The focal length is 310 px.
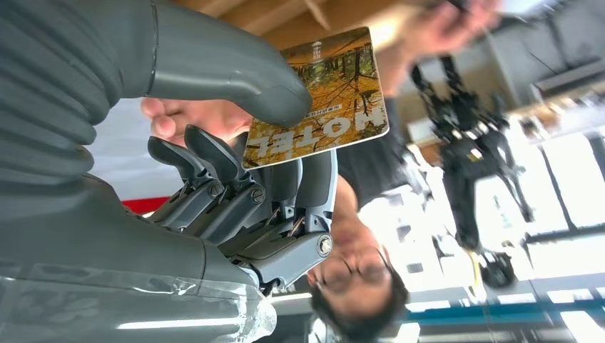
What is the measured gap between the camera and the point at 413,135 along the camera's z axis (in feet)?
7.66

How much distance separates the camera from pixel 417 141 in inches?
91.52

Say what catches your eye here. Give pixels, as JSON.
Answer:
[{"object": "card", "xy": [324, 97]}]
